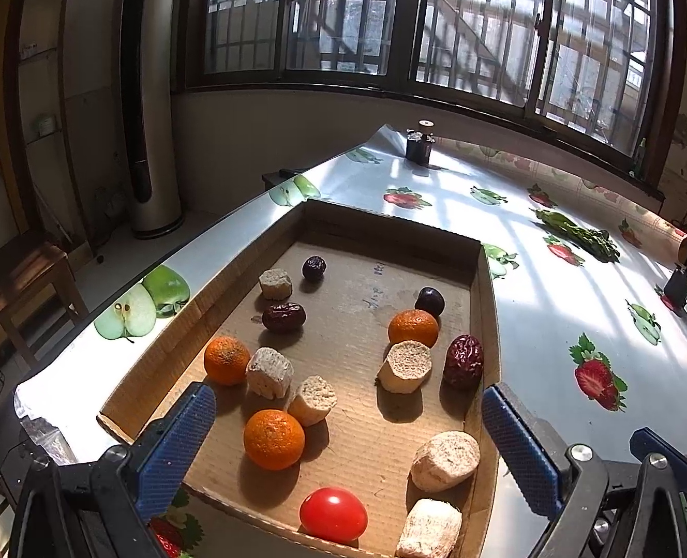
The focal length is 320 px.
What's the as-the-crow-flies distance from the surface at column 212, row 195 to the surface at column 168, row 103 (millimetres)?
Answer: approx. 668 millimeters
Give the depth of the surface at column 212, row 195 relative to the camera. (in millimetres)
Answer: approx. 1836 millimeters
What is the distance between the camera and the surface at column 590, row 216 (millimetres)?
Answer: approx. 568 millimeters
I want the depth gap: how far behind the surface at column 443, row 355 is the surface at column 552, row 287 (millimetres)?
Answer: approx. 92 millimeters
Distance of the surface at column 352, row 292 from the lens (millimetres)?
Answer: approx. 277 millimeters
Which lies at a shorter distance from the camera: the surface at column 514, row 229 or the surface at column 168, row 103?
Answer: the surface at column 514, row 229
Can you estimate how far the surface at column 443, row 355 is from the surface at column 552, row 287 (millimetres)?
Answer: approx. 203 millimeters
